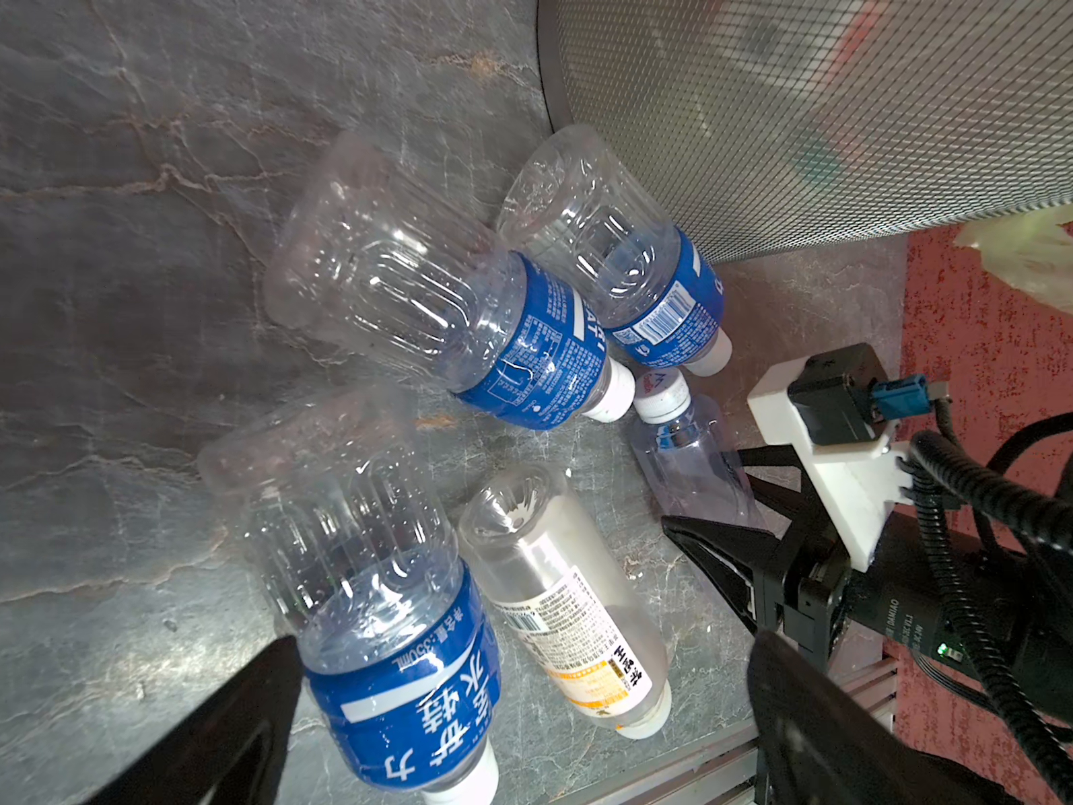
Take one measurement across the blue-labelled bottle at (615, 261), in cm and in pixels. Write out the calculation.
Actual size ≈ 15.9 cm
Edge pixels: (529, 161), (713, 374)
Size in pixels = √((713 - 529)² + (374 - 161)²) = 281 px
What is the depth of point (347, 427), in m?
0.133
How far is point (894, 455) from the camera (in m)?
0.193
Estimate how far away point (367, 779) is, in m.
0.146
